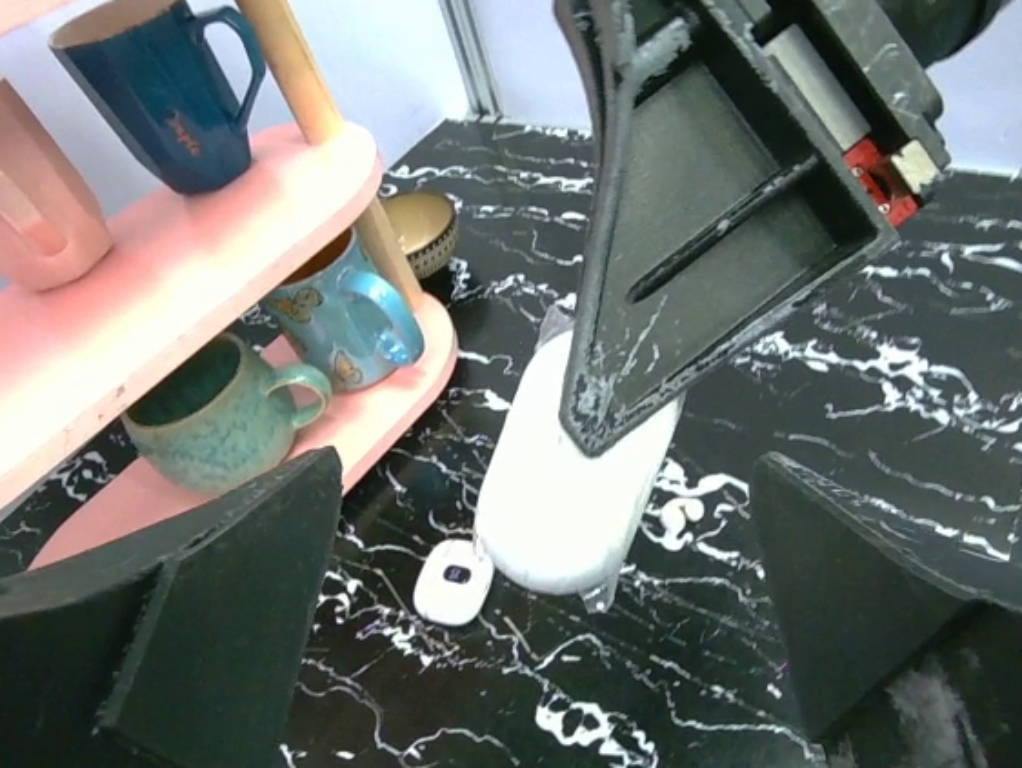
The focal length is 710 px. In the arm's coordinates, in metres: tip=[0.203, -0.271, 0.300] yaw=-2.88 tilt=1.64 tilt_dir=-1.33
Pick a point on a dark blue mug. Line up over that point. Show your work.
Dark blue mug: at (159, 90)
Spot straight below the gripper: (559, 516)
Gap right in the image ≈ -0.247 m
Gap up in the image ≈ 0.332 m
Image right, in the arm's axes = (cos(yaw), sin(yaw)) = (cos(-2.88), sin(-2.88)) = (-0.966, -0.259)
Image up, in the arm's axes = (-sin(yaw), cos(yaw)) = (0.259, -0.966)
Move = gap right × image right + gap up × image up = -0.247 × (-0.966, -0.259) + 0.332 × (0.259, -0.966) = (0.325, -0.257) m
New position = tip + move = (0.203, -0.271) + (0.325, -0.257) = (0.528, -0.528) m
Length of the move = √(0.325² + (-0.257)²) = 0.414 m
Already lined up (within 0.02 m)? 0.414 ≥ 0.02, so no
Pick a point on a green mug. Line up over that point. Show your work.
Green mug: at (222, 414)
Spot straight below the gripper: (559, 516)
Gap right in the image ≈ -0.261 m
Gap up in the image ≈ 0.219 m
Image right, in the arm's axes = (cos(yaw), sin(yaw)) = (cos(-2.88), sin(-2.88)) = (-0.966, -0.259)
Image up, in the arm's axes = (-sin(yaw), cos(yaw)) = (0.259, -0.966)
Move = gap right × image right + gap up × image up = -0.261 × (-0.966, -0.259) + 0.219 × (0.259, -0.966) = (0.309, -0.144) m
New position = tip + move = (0.203, -0.271) + (0.309, -0.144) = (0.512, -0.415) m
Length of the move = √(0.309² + (-0.144)²) = 0.341 m
Already lined up (within 0.02 m)? 0.341 ≥ 0.02, so no
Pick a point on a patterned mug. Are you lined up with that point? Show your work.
Patterned mug: at (339, 319)
Spot straight below the gripper: (559, 516)
Gap right in the image ≈ -0.195 m
Gap up in the image ≈ 0.296 m
Image right, in the arm's axes = (cos(yaw), sin(yaw)) = (cos(-2.88), sin(-2.88)) = (-0.966, -0.259)
Image up, in the arm's axes = (-sin(yaw), cos(yaw)) = (0.259, -0.966)
Move = gap right × image right + gap up × image up = -0.195 × (-0.966, -0.259) + 0.296 × (0.259, -0.966) = (0.265, -0.235) m
New position = tip + move = (0.203, -0.271) + (0.265, -0.235) = (0.468, -0.506) m
Length of the move = √(0.265² + (-0.235)²) = 0.354 m
Lined up (within 0.02 m)? 0.354 ≥ 0.02, so no
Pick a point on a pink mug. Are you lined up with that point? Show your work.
Pink mug: at (24, 190)
Spot straight below the gripper: (559, 516)
Gap right in the image ≈ -0.301 m
Gap up in the image ≈ 0.252 m
Image right, in the arm's axes = (cos(yaw), sin(yaw)) = (cos(-2.88), sin(-2.88)) = (-0.966, -0.259)
Image up, in the arm's axes = (-sin(yaw), cos(yaw)) = (0.259, -0.966)
Move = gap right × image right + gap up × image up = -0.301 × (-0.966, -0.259) + 0.252 × (0.259, -0.966) = (0.356, -0.165) m
New position = tip + move = (0.203, -0.271) + (0.356, -0.165) = (0.559, -0.436) m
Length of the move = √(0.356² + (-0.165)²) = 0.392 m
Lined up (within 0.02 m)? 0.392 ≥ 0.02, so no
